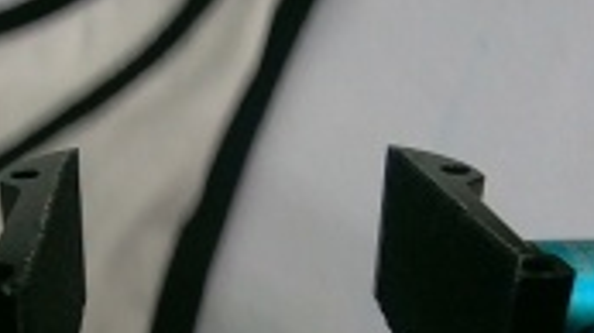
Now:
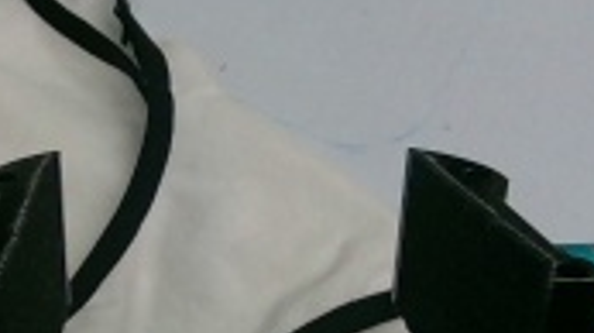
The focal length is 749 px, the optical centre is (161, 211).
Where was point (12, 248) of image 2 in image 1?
on the gripper
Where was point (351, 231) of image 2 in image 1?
out of view
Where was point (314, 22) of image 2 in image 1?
out of view
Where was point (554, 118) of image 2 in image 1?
[315, 67]
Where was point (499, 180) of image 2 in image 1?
on the gripper
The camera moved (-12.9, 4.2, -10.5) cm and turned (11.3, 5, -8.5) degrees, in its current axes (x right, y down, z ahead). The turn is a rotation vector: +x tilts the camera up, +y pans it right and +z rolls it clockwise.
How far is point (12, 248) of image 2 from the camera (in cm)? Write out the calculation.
Match in image 1: it moves with the camera, so can't triangulate
Depth ≈ 8.5 cm
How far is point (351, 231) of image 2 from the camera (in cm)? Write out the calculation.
Match in image 1: out of view, so can't triangulate
Depth ≈ 24.5 cm
